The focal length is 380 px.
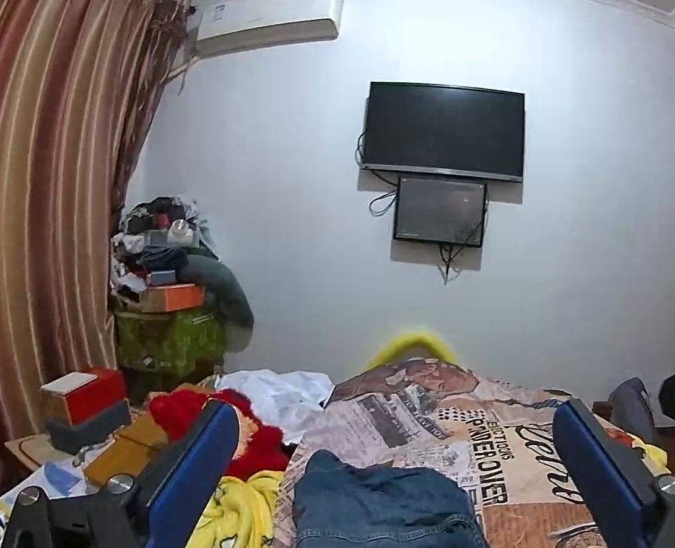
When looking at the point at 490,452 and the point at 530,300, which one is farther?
the point at 530,300

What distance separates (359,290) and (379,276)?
122 mm

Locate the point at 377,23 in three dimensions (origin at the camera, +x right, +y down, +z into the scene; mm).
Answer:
(159, -1357, 1729)

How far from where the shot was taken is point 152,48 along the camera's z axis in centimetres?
179.5

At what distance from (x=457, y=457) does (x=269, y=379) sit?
2.093 ft

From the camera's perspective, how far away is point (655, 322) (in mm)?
1446

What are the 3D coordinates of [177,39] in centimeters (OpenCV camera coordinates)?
(-108.5, -149.0, 195.6)

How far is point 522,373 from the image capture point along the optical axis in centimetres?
165.7

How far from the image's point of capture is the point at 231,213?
199.3 cm

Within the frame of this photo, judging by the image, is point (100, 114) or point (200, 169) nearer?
point (100, 114)

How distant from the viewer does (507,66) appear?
157.4 cm

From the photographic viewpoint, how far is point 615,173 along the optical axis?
1467 millimetres

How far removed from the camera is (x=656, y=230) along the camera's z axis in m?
1.421

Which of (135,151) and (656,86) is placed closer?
(656,86)

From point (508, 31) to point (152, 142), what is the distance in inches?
84.97

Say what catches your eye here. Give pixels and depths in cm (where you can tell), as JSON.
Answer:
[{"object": "newspaper-print bedspread", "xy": [549, 454]}, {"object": "wall television", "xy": [444, 131], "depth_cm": 162.8}, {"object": "cluttered stand", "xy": [171, 299], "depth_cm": 152.3}]

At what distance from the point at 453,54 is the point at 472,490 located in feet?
6.194

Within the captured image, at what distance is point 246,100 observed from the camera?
194.3cm
